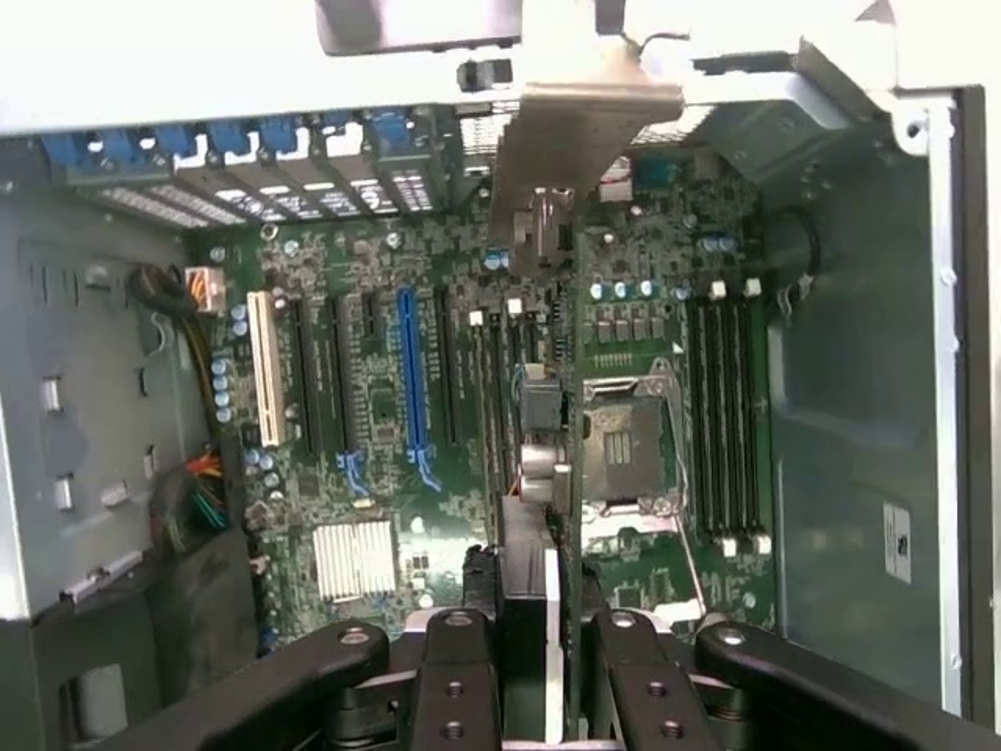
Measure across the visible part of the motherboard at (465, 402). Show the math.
Actual size ≈ 31.9 cm
Edges: (217, 416), (767, 387)
Apparent size = √((767 - 217)² + (416 - 387)²) = 551 px
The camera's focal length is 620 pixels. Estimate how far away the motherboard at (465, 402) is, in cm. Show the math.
Depth = focal length × actual size / apparent size = 620 × 31.9 / 551 = 35.9 cm
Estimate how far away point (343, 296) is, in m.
0.352
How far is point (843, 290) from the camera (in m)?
0.278
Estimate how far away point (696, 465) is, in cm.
36.0
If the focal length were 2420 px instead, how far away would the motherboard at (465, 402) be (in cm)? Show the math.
Depth = focal length × actual size / apparent size = 2420 × 31.9 / 551 = 140.1 cm
